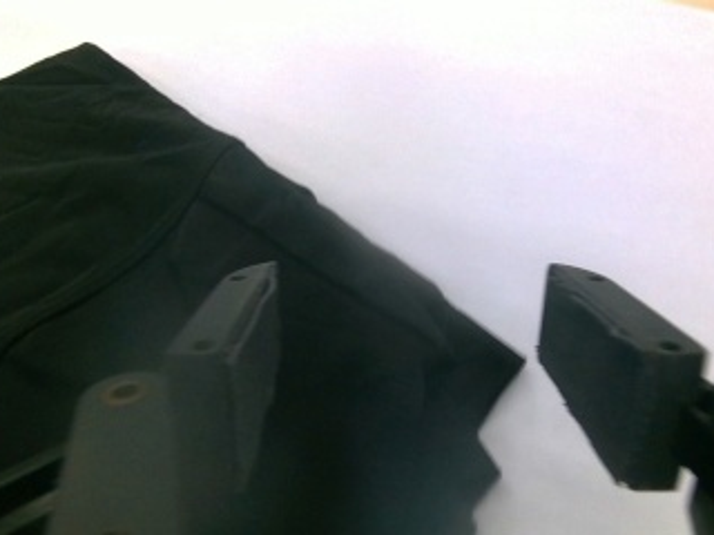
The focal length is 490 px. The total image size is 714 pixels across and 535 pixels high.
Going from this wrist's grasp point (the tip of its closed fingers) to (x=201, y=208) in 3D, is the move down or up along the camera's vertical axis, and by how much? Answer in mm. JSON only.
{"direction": "up", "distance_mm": 28}

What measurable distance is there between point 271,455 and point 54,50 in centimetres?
24.9

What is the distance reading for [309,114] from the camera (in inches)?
8.91

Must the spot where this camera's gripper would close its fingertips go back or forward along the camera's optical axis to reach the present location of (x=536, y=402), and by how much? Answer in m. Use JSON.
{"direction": "forward", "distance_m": 0.037}

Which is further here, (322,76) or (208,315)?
(322,76)

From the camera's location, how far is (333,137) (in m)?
0.218

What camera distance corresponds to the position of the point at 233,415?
0.212ft

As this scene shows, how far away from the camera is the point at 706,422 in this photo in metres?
0.062

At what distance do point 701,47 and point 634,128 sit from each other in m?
0.093

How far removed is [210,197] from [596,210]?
5.99 inches

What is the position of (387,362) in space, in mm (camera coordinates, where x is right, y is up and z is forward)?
(9, -27, 137)

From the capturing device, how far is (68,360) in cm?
14.8

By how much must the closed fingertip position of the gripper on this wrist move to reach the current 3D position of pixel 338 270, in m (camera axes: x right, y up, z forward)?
(-0.018, 0.005, 0.051)

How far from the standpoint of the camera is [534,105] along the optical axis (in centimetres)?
23.2

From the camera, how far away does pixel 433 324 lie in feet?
0.484

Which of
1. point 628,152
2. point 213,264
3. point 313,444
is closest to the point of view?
point 313,444

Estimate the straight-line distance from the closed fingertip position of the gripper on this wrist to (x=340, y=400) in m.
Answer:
0.038

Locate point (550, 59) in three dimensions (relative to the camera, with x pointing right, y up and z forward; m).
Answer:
(0.103, 0.111, 0.255)

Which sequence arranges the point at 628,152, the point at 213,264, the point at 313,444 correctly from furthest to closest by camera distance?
the point at 628,152 → the point at 213,264 → the point at 313,444

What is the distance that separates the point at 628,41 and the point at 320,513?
0.951 feet

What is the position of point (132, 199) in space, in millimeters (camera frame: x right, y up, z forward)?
(-85, 26, 186)

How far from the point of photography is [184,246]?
0.572ft

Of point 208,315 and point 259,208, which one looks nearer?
point 208,315

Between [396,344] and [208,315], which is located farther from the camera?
[396,344]

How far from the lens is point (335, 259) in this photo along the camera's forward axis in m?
0.166

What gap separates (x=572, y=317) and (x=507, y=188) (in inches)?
4.89

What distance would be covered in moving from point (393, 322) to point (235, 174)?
0.292ft
